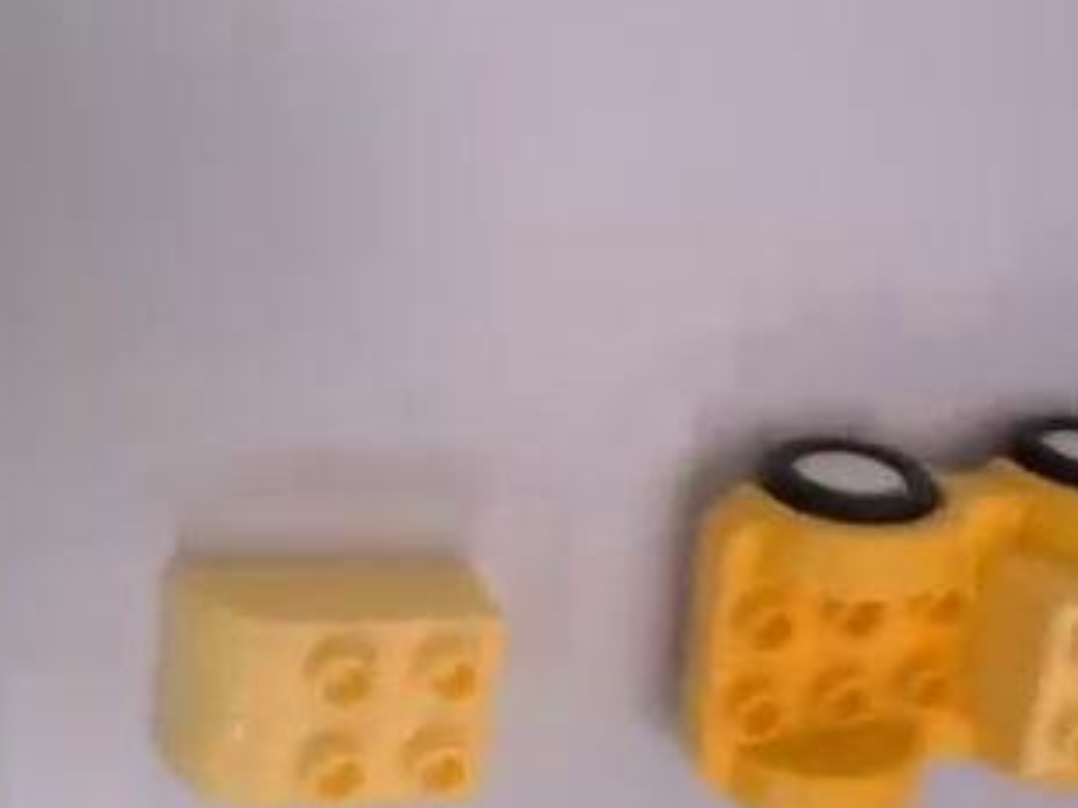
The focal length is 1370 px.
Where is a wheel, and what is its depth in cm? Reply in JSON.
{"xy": [831, 477], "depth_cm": 21.4}
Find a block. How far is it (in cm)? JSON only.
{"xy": [327, 683], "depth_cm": 19.6}
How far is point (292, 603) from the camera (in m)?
0.199
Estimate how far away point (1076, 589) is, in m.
0.212
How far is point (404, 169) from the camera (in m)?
0.195
